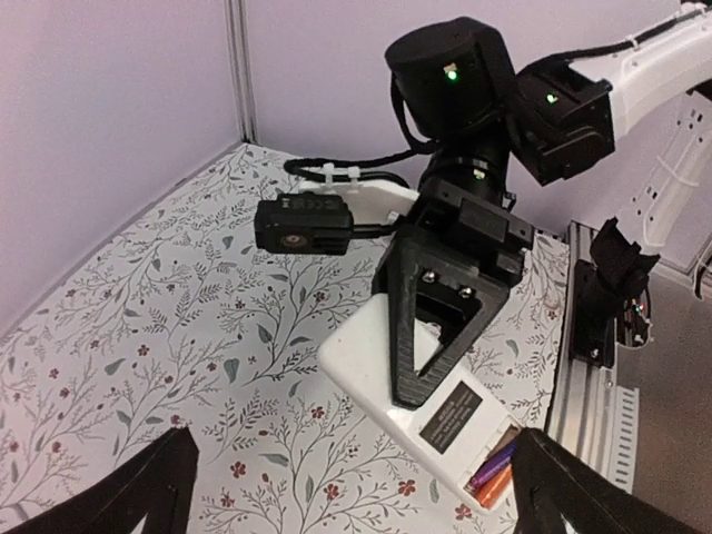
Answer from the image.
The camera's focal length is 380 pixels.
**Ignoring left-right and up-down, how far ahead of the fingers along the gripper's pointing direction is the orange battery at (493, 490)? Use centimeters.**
3.8cm

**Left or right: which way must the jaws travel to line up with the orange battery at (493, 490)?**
right

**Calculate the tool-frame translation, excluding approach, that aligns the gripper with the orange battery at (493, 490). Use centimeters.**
7.3cm right, then 9.2cm down

